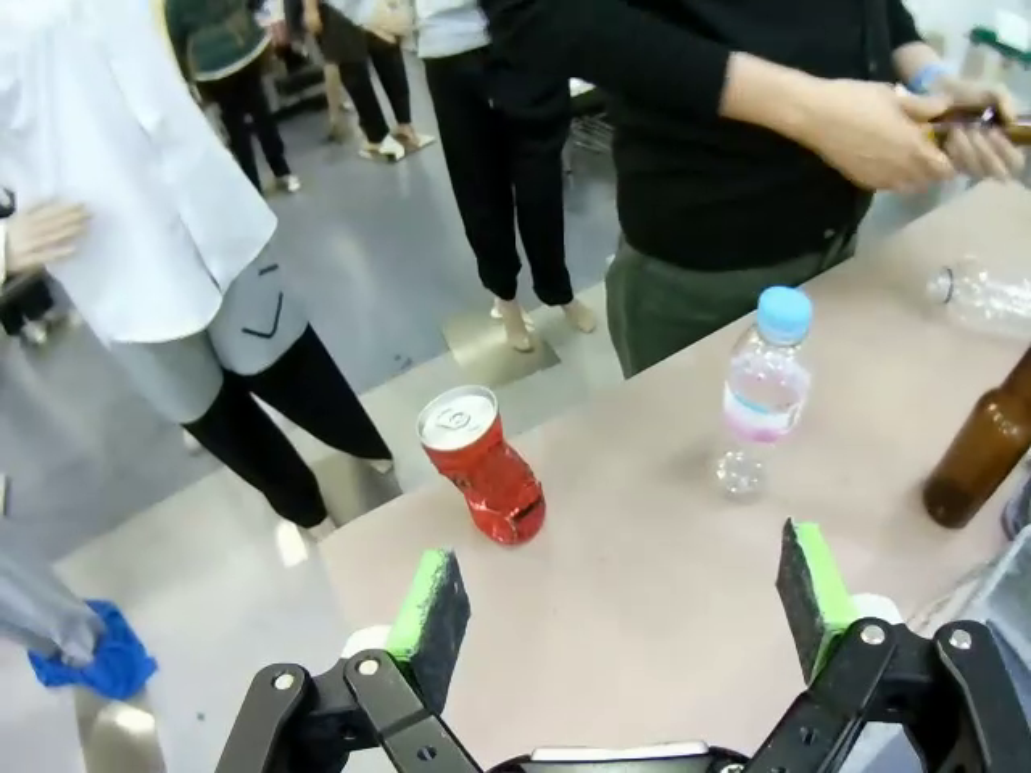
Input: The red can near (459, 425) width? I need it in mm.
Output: 42
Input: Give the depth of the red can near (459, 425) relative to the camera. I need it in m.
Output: 0.336
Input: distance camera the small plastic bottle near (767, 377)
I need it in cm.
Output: 32.6
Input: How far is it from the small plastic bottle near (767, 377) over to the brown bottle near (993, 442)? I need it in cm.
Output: 17.8
